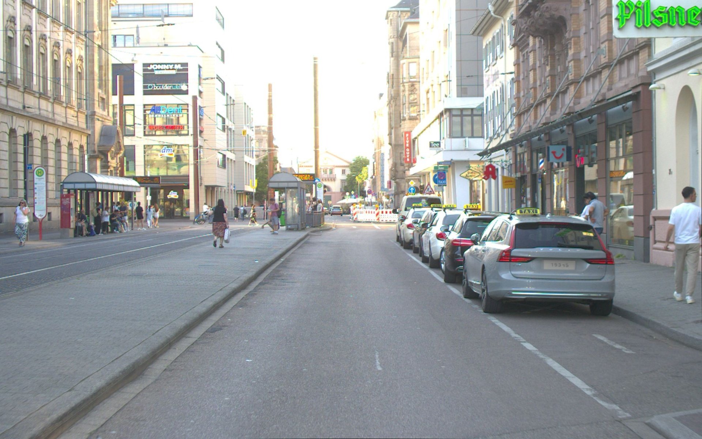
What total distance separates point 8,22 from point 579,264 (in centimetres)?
4936

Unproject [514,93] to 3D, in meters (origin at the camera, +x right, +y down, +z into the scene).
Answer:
(7.29, -5.31, 55.10)

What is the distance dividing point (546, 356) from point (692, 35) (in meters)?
12.1

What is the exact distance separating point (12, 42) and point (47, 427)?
57.4 metres

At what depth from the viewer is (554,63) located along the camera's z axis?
45052mm

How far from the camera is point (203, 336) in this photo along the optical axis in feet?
48.1

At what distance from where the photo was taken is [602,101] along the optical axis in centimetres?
3487

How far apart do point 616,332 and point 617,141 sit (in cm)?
1752

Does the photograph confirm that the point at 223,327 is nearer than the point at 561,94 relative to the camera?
Yes

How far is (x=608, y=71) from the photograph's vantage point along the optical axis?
1359 inches

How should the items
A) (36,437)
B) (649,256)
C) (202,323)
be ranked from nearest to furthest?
(36,437)
(202,323)
(649,256)

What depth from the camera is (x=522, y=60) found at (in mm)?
53183

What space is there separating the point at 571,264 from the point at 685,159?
1058 cm

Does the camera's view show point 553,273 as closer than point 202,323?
No

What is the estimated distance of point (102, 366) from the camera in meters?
10.8

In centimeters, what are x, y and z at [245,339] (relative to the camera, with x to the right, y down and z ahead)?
(-118, 142, 1441)

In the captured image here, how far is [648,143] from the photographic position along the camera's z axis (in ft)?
96.2

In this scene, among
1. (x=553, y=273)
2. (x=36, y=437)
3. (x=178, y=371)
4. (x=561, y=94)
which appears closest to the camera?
(x=36, y=437)

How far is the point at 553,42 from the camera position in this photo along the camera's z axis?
45012 mm

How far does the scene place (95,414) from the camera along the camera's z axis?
8.93m

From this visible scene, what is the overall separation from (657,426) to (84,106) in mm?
71545

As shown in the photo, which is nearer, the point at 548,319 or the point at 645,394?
the point at 645,394

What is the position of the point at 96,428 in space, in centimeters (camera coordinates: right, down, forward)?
(-172, 145, 854)
